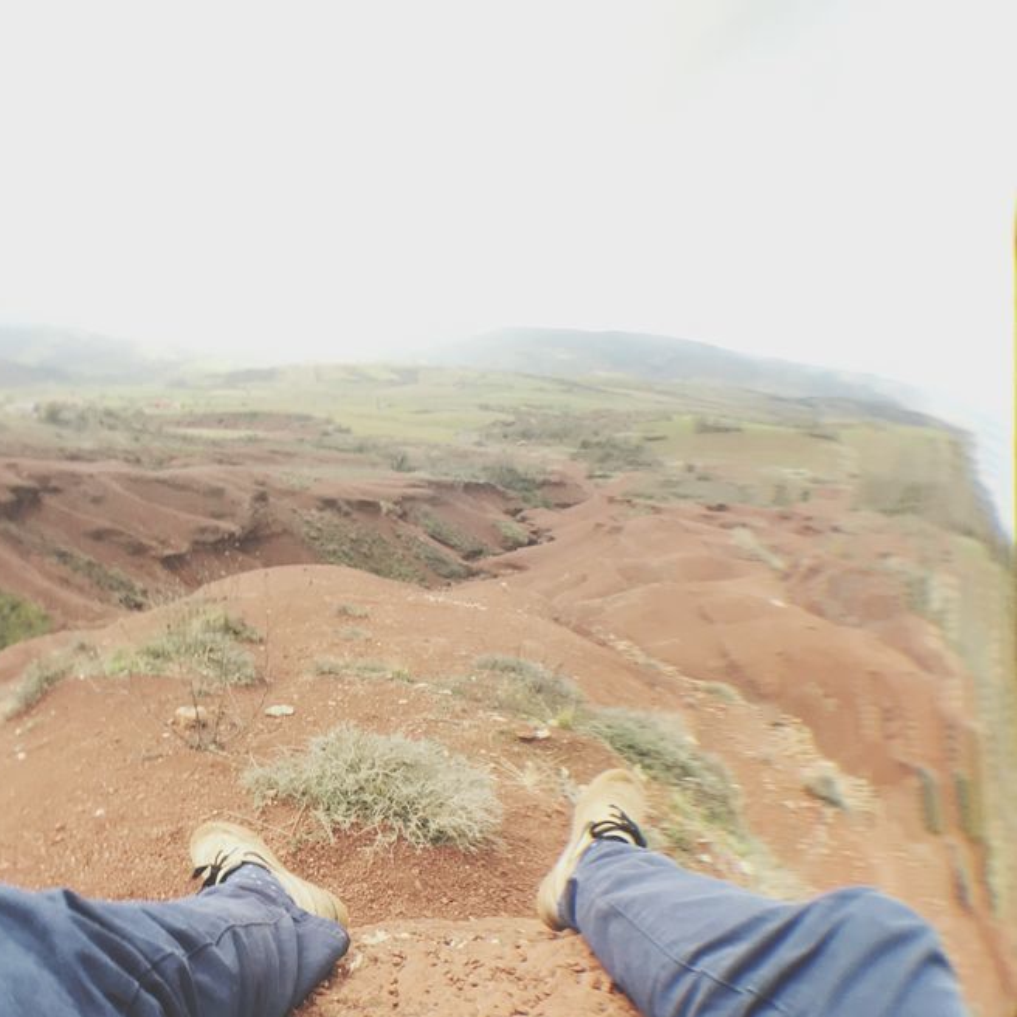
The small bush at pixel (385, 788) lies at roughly 1.3 metres from the camera.
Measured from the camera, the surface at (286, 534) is 1.4 metres away.
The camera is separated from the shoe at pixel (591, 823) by 1.3 metres.
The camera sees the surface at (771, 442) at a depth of 1.3 metres.
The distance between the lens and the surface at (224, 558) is 1.4 metres.
